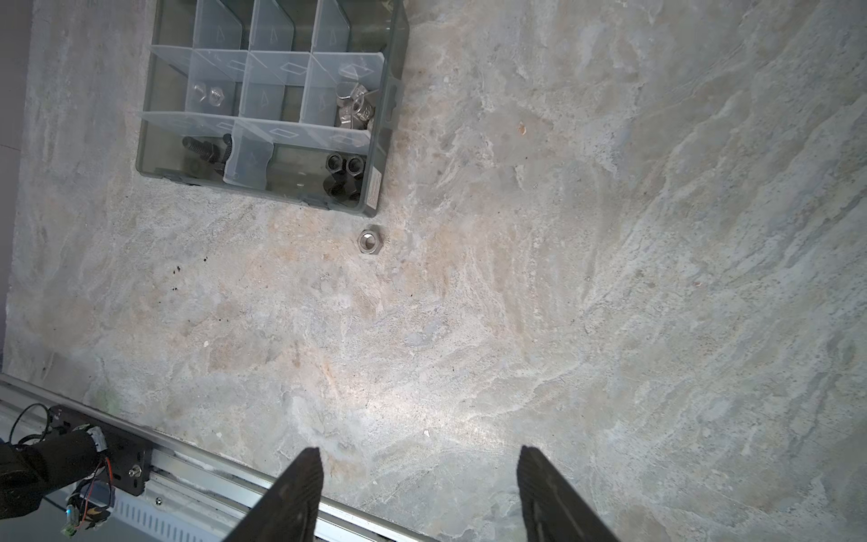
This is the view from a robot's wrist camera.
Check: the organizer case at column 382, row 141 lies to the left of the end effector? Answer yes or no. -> yes
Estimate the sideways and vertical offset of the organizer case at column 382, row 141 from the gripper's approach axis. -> left: 3.3 centimetres; up: 7.6 centimetres
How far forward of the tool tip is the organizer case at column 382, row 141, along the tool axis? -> 28.0 centimetres
